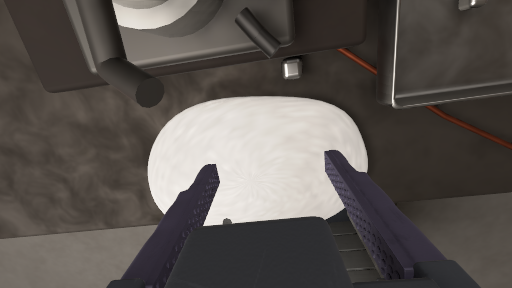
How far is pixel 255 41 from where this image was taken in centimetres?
19.0

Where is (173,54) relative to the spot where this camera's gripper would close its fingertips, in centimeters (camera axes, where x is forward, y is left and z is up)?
(5.3, 9.4, 10.8)

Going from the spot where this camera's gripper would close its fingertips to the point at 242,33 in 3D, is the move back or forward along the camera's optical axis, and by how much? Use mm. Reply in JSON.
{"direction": "forward", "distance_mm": 44}

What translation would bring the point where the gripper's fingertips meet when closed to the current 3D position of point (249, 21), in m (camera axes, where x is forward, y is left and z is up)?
(0.015, 0.016, 0.120)

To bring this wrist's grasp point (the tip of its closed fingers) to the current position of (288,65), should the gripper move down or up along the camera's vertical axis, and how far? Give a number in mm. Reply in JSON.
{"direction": "up", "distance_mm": 119}

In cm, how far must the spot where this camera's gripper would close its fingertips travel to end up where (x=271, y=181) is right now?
18.1

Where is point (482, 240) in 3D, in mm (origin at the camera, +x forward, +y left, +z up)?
(1223, -1262, -538)

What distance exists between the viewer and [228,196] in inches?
14.07

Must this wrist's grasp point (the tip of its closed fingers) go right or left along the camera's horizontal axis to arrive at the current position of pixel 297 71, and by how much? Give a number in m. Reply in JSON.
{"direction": "right", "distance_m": 0.043}

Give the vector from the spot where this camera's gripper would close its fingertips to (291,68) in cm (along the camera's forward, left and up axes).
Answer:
(11.8, -3.5, 11.6)

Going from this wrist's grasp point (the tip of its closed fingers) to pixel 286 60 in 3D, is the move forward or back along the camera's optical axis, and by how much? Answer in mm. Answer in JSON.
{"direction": "forward", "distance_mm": 117}

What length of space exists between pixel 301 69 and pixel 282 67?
0.025 meters

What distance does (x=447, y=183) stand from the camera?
0.352 metres

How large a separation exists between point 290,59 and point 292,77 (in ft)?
0.074

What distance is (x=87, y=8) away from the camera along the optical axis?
4.20 inches

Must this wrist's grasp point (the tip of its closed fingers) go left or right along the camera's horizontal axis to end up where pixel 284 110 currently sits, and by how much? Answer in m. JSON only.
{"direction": "right", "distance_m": 0.030}

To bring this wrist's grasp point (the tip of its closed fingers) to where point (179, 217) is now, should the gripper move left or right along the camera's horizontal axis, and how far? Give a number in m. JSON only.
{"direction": "left", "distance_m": 0.048}

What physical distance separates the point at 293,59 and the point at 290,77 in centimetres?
2.2

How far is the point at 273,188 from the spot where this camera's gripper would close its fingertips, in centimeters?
18.8

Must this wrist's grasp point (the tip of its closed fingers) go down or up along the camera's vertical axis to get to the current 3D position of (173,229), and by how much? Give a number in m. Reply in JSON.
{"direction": "down", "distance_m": 0.021}
